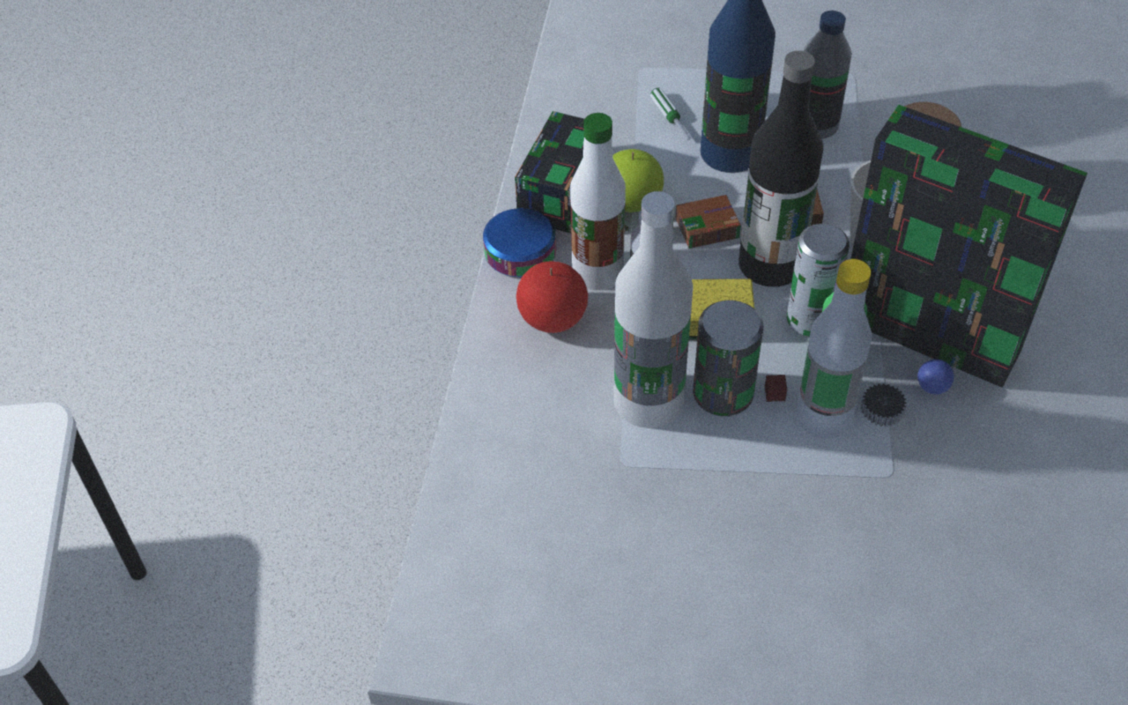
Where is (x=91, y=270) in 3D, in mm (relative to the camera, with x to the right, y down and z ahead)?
(-956, -167, 2870)

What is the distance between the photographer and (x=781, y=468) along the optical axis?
4.847 ft

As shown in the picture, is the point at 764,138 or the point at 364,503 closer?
the point at 764,138

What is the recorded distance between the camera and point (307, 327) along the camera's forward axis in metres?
2.77

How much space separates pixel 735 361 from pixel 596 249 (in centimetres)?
23.3

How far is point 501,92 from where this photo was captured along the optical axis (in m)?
3.19

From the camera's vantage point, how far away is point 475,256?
2.88 m

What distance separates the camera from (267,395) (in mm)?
2663

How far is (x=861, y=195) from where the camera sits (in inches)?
64.94

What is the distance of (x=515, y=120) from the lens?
3.13 meters

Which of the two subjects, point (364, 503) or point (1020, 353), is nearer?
point (1020, 353)

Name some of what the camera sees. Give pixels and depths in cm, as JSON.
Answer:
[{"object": "bottle", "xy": [782, 180], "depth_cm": 150.1}, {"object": "cube", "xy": [775, 388], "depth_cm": 151.7}]

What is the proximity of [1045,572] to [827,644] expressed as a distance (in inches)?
9.28

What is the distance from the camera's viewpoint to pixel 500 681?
1.33m

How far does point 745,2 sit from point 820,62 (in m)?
0.16

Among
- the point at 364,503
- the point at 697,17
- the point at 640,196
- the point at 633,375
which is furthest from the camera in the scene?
the point at 364,503

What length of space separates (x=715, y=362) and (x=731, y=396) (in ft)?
0.18

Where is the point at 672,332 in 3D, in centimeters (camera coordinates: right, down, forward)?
(10.7, -1.9, 139.5)
